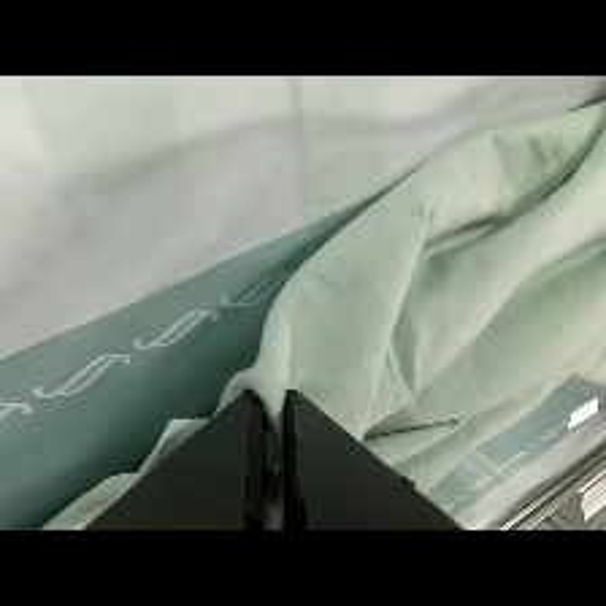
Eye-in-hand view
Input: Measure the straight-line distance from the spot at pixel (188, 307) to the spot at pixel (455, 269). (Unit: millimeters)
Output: 135 millimeters
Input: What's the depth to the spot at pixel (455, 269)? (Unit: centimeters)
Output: 30.2 centimeters
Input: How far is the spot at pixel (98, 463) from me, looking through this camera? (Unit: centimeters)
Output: 24.2 centimeters
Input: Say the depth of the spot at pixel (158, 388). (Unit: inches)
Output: 9.5 inches
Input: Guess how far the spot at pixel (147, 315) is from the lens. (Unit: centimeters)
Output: 22.4 centimeters
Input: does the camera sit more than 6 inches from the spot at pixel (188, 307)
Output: Yes
